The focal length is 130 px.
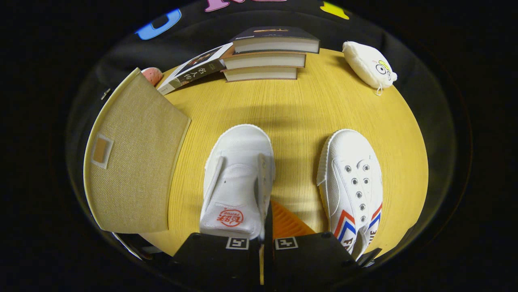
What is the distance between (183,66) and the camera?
292 mm

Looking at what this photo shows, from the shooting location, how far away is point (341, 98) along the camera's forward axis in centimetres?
21.5

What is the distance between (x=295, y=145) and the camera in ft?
0.630

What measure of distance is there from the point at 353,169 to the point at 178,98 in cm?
42.1

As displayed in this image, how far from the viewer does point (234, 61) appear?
207 mm

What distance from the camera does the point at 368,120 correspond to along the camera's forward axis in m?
0.188

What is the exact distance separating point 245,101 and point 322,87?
0.166 meters

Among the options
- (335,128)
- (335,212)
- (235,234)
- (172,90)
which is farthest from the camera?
(172,90)

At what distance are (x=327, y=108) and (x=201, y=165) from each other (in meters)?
0.247

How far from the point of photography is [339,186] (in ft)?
0.396

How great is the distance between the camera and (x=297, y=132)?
0.199 metres

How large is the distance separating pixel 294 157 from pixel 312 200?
0.243 ft

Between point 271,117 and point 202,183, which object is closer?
point 202,183

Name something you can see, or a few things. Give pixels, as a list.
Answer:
- white plush pouch [369, 65]
- storage box [133, 162]

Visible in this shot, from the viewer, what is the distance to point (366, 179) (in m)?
0.117

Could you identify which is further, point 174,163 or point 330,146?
point 174,163

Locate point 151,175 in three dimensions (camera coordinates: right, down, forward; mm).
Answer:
(-172, 43, 148)

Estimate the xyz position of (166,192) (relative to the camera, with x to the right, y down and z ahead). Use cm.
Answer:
(-17.0, 8.3, 17.9)
